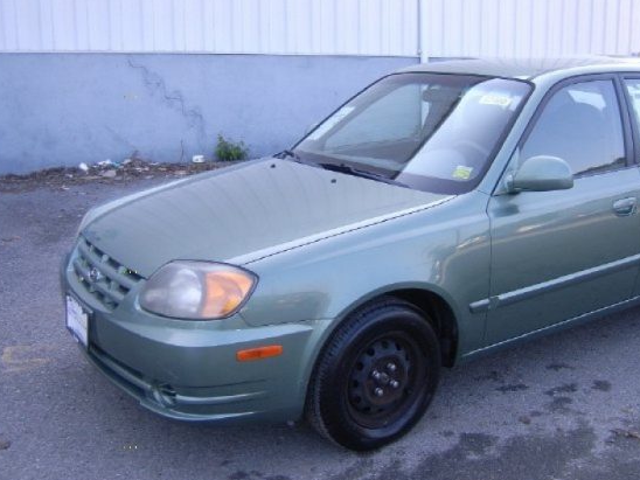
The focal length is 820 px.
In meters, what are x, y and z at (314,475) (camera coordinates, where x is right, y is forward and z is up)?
(-0.02, 3.41, -0.97)

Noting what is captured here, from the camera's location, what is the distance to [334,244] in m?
3.28

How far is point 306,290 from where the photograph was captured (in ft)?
10.4

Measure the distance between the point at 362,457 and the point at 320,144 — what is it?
1829mm

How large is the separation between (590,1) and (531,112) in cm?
790

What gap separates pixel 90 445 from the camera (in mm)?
3655

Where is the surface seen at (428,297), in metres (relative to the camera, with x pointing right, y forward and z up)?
(0.48, 3.60, -0.25)

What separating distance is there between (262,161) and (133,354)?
5.48 feet

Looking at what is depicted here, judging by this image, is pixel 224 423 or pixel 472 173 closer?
pixel 224 423

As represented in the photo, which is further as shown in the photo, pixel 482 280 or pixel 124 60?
pixel 124 60

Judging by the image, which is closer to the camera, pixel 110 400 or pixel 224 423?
pixel 224 423

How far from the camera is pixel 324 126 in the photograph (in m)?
4.80

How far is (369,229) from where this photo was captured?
338 cm

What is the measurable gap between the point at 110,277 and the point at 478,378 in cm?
199

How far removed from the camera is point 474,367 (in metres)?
4.45

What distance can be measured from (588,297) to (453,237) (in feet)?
3.46

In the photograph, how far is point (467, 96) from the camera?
13.8 feet

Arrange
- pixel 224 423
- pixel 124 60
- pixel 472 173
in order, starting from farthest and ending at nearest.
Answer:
pixel 124 60 → pixel 472 173 → pixel 224 423

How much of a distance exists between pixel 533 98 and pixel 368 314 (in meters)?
1.47

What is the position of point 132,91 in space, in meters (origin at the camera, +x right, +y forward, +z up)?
(-2.18, 9.54, 1.73)

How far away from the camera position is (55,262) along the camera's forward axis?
6.38 meters

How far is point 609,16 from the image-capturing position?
1107 centimetres

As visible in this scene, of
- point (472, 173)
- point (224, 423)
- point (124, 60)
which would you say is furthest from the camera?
point (124, 60)
